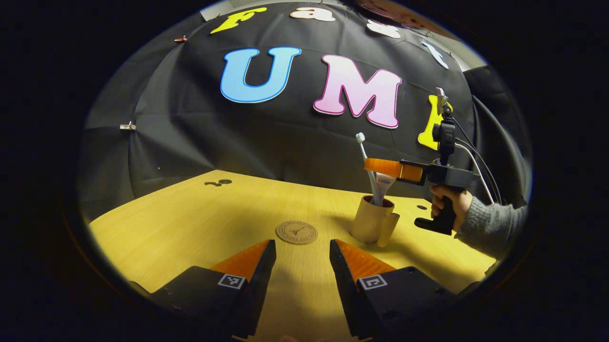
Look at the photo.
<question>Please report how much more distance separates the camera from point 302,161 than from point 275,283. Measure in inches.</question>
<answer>17 inches</answer>
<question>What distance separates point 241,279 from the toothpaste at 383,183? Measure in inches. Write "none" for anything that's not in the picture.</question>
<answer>12 inches</answer>
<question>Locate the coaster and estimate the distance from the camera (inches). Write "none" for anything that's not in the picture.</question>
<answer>296,232, 13 inches</answer>
